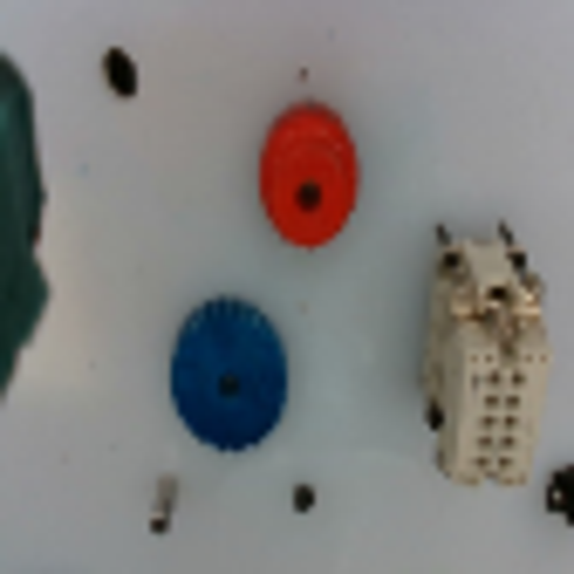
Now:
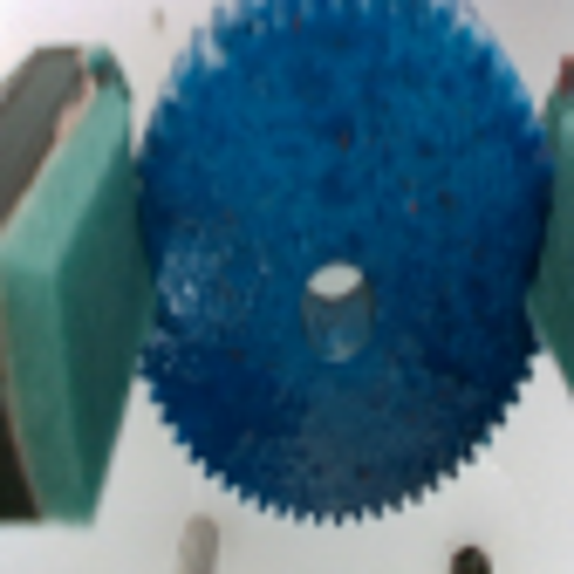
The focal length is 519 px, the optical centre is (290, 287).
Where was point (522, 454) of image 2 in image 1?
out of view
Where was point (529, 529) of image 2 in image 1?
out of view
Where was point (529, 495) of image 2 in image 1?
out of view
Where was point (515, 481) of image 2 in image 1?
out of view
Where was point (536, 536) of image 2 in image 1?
out of view
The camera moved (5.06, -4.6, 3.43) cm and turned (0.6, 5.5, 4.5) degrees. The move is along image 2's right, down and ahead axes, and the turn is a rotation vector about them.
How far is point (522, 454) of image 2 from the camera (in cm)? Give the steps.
Same point in image 1: out of view, so can't triangulate
Depth ≈ 28.7 cm
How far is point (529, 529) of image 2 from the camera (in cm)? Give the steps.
Same point in image 1: out of view, so can't triangulate
Depth ≈ 29.8 cm
